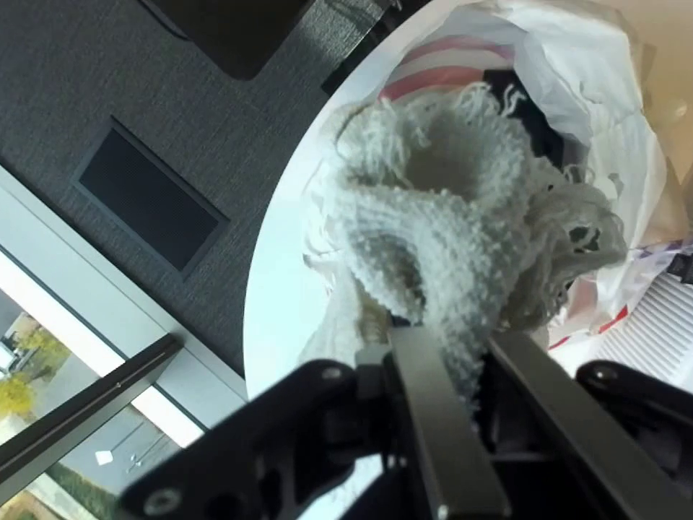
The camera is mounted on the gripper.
**Can you tell how far pixel (47, 314) is from the camera?
A) 1.64 m
B) 2.77 m
C) 0.97 m**
A)

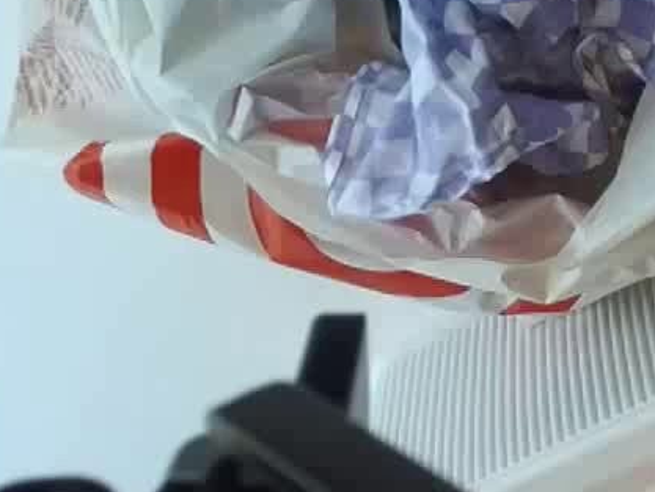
**Can you tell how far pixel (603, 312) is from the camera?
A) 0.30 m
B) 0.15 m
C) 1.11 m
D) 0.57 m**
D)

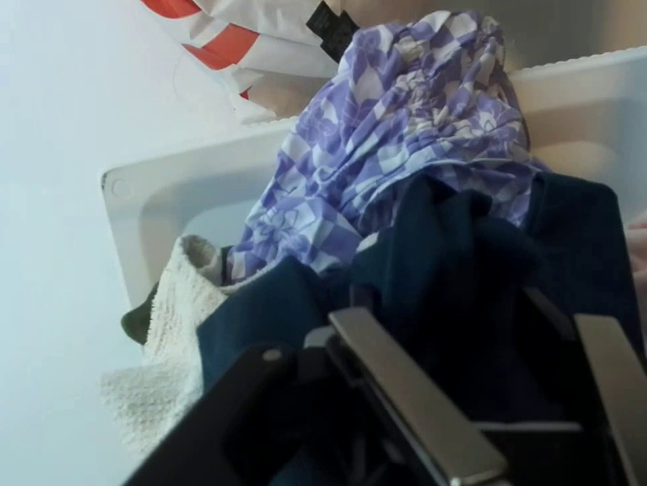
**Can you tell how far pixel (348, 374) is from the camera?
A) 0.11 m
B) 0.04 m
C) 0.07 m**
A)

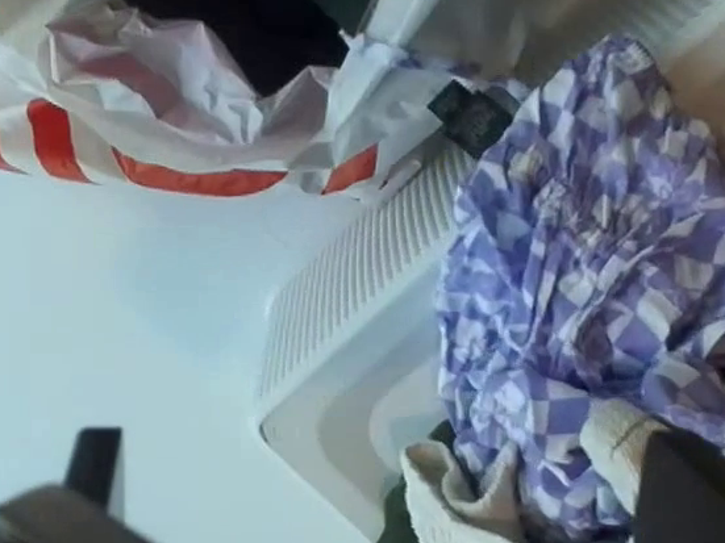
**Can you tell how far the white storage container at (365, 275) is from the camera?
A) 3.42 m
B) 0.53 m
C) 0.98 m
D) 1.83 m**
B)

